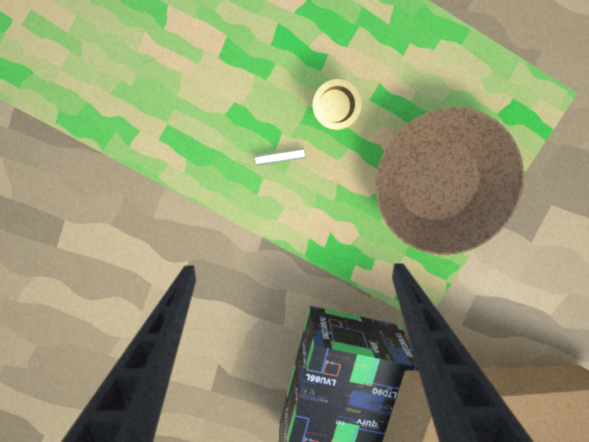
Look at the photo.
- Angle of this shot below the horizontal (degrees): 78
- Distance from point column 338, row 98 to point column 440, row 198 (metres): 0.12
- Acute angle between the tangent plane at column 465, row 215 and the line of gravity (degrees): 42
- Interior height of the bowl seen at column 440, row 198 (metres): 0.03
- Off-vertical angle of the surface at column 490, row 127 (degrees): 34
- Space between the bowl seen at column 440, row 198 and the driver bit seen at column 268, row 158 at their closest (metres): 0.06
